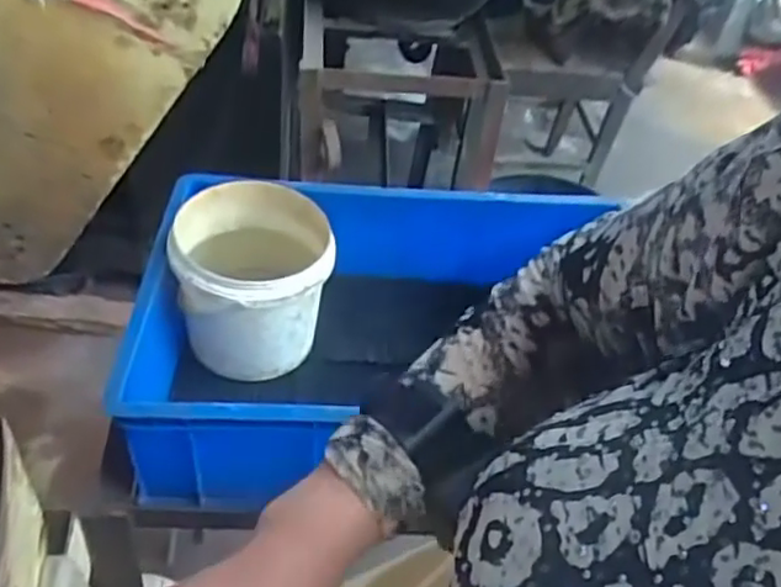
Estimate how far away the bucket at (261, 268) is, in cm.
81.0
